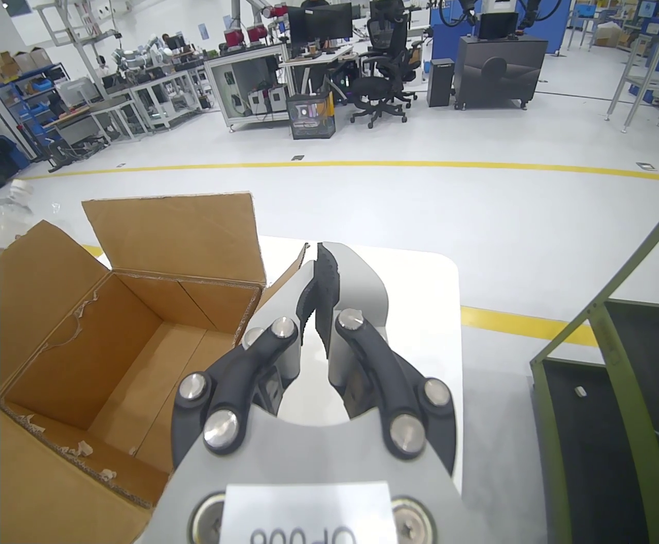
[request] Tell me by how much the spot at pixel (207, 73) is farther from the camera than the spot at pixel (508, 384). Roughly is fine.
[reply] 8 feet
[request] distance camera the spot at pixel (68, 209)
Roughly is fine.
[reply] 9 feet
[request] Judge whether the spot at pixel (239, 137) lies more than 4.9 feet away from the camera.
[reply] yes
